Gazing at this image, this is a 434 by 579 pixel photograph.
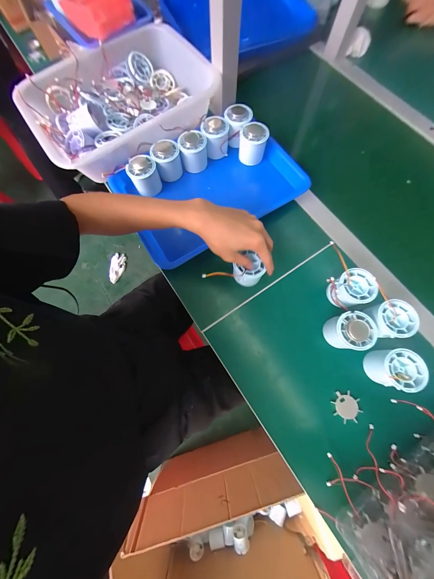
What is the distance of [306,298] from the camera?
1.476 ft

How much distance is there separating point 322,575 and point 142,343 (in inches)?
35.73

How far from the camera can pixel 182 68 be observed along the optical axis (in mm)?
463

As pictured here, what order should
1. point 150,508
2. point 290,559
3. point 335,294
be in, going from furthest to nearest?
1. point 290,559
2. point 150,508
3. point 335,294

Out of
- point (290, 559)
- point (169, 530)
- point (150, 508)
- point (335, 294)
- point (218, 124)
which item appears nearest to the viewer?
point (335, 294)

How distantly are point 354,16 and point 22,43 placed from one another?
0.821 m

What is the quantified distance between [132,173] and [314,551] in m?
1.203

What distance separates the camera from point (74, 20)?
0.443 meters

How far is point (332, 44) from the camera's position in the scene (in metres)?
0.512

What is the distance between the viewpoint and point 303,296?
45.1cm

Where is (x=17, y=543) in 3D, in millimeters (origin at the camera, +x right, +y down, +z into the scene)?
(-135, 171, 142)

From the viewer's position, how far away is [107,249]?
3.906ft

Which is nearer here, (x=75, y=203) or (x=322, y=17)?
(x=75, y=203)

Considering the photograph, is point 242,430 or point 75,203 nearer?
point 75,203

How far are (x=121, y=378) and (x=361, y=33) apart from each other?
94.7 cm

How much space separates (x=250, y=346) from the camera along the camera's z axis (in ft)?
1.683

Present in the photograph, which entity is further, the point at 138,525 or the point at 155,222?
the point at 138,525

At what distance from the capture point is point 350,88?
57.3cm

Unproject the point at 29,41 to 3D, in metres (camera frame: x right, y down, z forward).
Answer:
(-0.488, -0.647, 0.548)

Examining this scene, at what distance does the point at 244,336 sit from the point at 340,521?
0.321 m

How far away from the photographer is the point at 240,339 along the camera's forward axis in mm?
520

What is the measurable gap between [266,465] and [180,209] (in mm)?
777

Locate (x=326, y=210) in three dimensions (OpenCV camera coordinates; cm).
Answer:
(22.2, -15.9, 42.6)
